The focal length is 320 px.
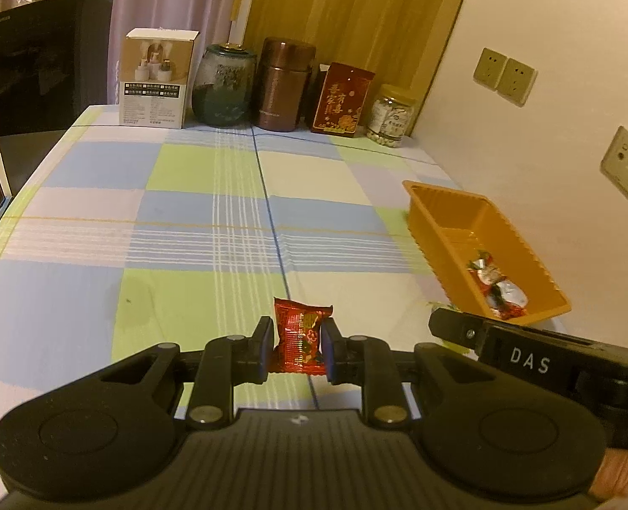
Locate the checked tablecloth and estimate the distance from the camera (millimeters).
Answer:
(180,233), 349 millimeters

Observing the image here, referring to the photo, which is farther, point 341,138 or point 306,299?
point 341,138

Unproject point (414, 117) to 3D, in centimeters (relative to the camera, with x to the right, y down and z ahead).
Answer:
(28.6, -38.3, 79.6)

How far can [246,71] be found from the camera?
521mm

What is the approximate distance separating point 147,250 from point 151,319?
0.303ft

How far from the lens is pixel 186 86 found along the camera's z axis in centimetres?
47.9

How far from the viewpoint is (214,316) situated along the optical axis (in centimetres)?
28.7

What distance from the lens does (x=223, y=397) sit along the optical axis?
0.221ft

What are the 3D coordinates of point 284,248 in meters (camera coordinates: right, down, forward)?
(-0.036, -0.008, 0.381)

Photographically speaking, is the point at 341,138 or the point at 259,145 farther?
the point at 341,138

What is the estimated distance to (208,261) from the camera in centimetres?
33.3

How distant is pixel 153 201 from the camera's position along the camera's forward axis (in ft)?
1.229

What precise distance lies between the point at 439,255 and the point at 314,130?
41.3 centimetres

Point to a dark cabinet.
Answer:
(50, 64)

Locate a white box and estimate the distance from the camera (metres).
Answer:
(154, 81), 0.452 metres

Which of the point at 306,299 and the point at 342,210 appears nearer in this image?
the point at 306,299

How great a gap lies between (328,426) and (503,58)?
75.1 cm

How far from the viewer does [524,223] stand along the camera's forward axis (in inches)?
20.18

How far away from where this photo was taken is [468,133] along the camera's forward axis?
63.7cm

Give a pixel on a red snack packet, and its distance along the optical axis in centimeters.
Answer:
[300, 339], 14.8 centimeters

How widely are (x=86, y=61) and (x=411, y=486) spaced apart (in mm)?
921
